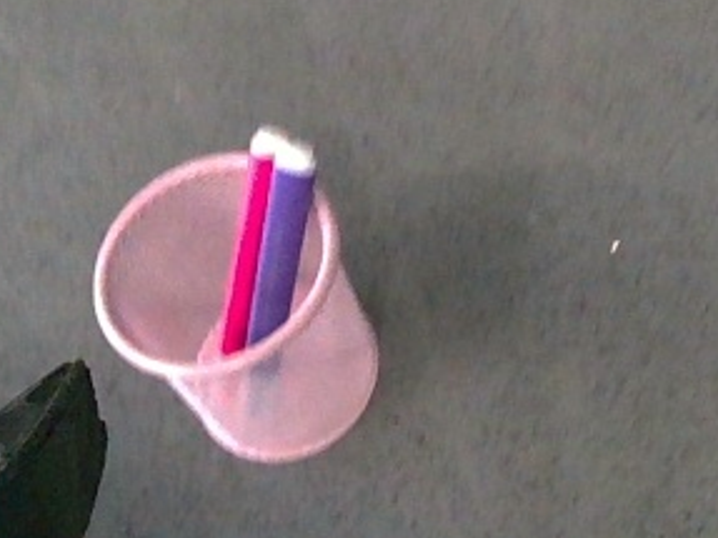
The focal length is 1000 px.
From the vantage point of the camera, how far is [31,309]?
49.6 centimetres

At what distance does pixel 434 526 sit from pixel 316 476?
53 millimetres

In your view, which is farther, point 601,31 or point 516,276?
point 601,31

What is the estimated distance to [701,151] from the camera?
462 mm

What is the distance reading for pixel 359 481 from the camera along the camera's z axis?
1.359 feet

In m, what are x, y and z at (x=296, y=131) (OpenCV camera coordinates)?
(-0.033, -0.073, 0.524)

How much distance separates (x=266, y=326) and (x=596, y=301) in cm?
15.1

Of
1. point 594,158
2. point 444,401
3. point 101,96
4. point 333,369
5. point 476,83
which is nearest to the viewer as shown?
point 333,369

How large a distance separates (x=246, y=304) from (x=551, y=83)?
22.1 cm

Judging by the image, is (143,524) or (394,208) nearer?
(143,524)

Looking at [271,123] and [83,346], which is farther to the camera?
[271,123]

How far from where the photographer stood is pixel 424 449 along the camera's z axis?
0.415m

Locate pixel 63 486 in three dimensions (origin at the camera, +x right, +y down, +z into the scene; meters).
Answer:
(-0.027, 0.020, 0.096)

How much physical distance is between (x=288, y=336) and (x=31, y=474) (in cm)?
25.3

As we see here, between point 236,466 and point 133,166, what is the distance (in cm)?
18.5

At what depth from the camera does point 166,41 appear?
1.904 feet

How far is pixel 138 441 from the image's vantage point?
445 millimetres

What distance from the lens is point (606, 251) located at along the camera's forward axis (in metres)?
0.444

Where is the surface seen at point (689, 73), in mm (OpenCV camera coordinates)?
(167, -98, 488)

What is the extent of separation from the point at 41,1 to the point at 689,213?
416mm

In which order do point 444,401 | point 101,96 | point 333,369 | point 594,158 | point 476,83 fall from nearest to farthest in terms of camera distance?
1. point 333,369
2. point 444,401
3. point 594,158
4. point 476,83
5. point 101,96

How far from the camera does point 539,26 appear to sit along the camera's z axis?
0.527 meters

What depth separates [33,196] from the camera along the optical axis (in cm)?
53.5
